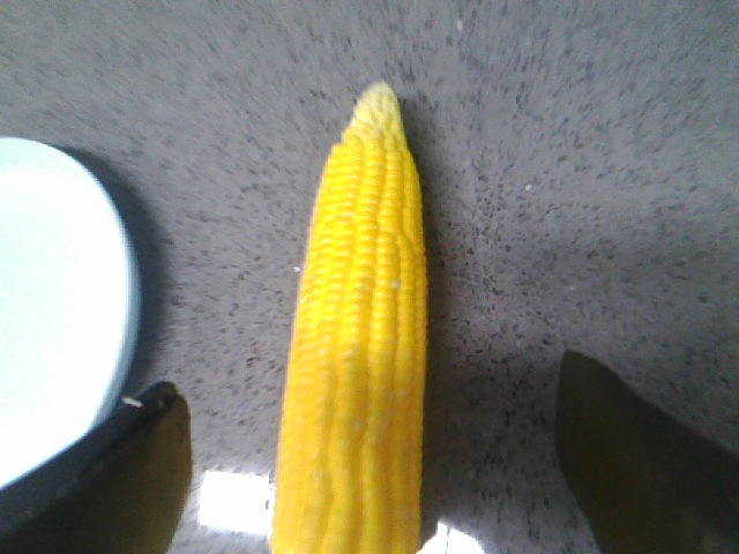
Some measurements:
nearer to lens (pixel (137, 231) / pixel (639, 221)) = pixel (639, 221)
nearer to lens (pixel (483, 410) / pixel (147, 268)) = pixel (483, 410)
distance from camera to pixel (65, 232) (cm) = 27.5
